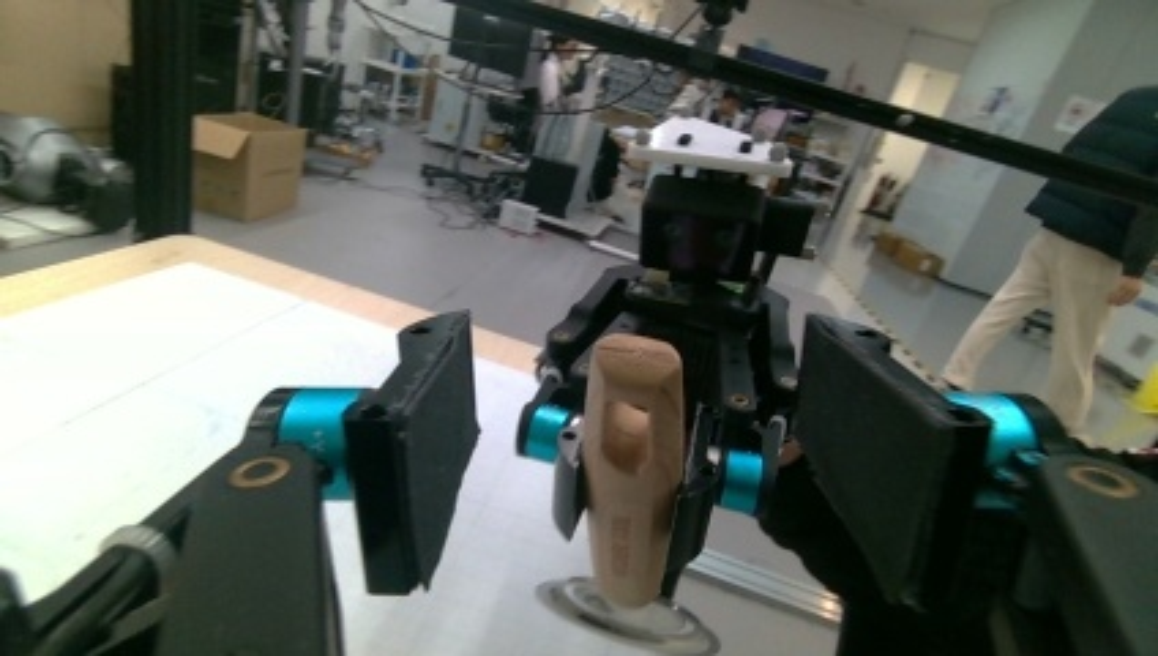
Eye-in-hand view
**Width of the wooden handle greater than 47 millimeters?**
no

